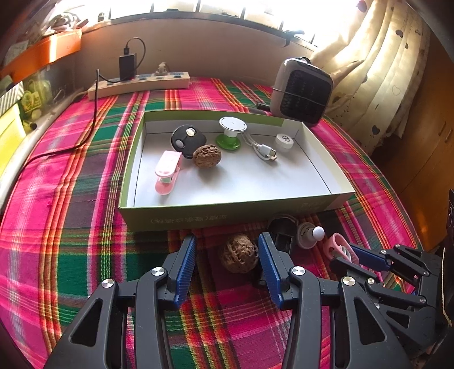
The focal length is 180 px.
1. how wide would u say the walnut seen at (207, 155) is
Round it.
1 inch.
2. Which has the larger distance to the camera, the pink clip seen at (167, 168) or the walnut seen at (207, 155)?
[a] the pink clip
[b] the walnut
b
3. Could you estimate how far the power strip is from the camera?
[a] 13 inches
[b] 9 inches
a
